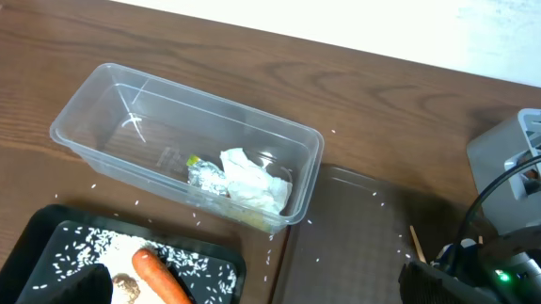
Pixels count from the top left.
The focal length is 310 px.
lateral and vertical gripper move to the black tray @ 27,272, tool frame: Left by 28.2 cm, down by 20.5 cm.
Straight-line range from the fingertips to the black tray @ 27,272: 40.5 cm.
